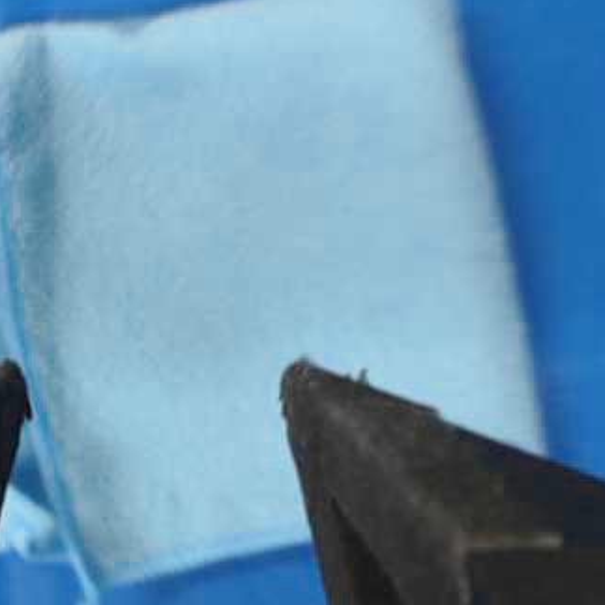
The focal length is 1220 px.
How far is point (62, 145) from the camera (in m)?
0.33
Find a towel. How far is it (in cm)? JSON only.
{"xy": [205, 195], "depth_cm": 33.0}
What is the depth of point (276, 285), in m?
0.32
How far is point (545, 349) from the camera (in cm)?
32.8
